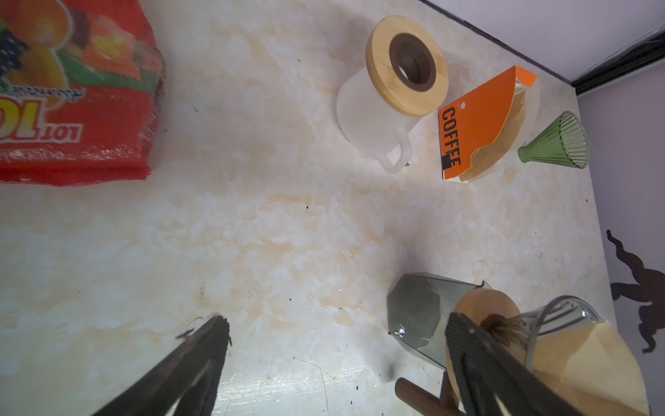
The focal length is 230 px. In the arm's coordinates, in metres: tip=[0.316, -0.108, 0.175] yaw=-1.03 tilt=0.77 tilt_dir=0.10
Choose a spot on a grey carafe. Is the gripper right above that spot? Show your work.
Grey carafe: at (417, 316)
Spot straight below the gripper: (273, 284)
Gap right in the picture ~ 0.146 m
Gap up in the picture ~ -0.032 m
Picture right, in the arm's axes = (cos(yaw), sin(yaw)) = (cos(-1.03), sin(-1.03)) = (0.515, -0.857)
Picture up, in the arm's axes = (-sin(yaw), cos(yaw)) = (0.857, 0.515)
Move = gap right * picture right + gap up * picture up = 0.146 * (0.515, -0.857) + (-0.032) * (0.857, 0.515) = (0.048, -0.142) m
New position = tip + move = (0.316, -0.108) + (0.048, -0.142) = (0.364, -0.250) m
Length of the move = sqrt(0.048**2 + (-0.142)**2) = 0.150 m
Lined up (within 0.02 m)? 0.150 >= 0.02, so no
